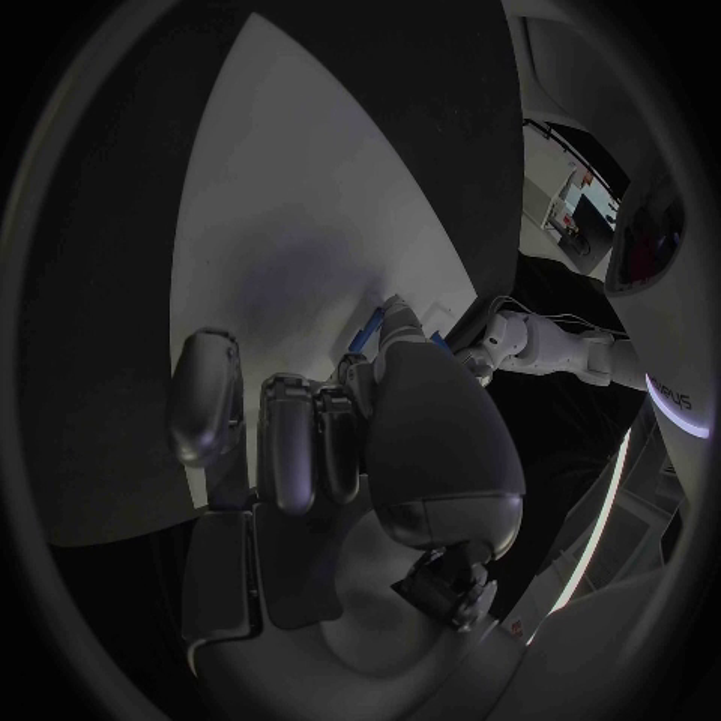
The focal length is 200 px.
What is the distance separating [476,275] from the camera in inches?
10.15

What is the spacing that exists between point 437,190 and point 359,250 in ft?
0.225

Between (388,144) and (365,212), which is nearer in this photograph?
(388,144)

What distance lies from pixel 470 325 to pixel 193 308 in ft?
1.734

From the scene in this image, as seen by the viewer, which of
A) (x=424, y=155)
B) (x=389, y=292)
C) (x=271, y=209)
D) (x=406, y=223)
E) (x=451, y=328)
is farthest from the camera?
(x=451, y=328)

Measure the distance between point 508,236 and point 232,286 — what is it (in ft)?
1.176

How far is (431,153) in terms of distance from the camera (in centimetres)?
9.2

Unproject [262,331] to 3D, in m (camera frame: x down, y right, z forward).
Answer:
(-0.013, -0.053, 0.108)

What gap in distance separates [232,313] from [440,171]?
14.3 cm

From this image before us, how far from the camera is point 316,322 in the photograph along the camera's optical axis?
13.1cm

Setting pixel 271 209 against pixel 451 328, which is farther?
pixel 451 328

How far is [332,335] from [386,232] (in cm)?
7.1

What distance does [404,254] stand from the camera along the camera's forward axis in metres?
0.138

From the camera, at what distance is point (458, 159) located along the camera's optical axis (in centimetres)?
10.4

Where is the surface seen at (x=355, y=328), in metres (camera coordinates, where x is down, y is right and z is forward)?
(-0.020, 0.000, 0.161)

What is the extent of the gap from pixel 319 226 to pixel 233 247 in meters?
0.040

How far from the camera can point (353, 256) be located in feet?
0.371

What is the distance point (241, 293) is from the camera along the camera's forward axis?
86 millimetres

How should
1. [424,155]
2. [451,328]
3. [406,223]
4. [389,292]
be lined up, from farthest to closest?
[451,328] → [389,292] → [406,223] → [424,155]

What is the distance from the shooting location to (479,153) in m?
0.108

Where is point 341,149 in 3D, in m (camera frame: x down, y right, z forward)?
(-0.072, -0.006, 0.068)

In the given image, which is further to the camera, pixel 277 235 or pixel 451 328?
pixel 451 328

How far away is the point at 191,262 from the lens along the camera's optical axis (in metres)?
0.061
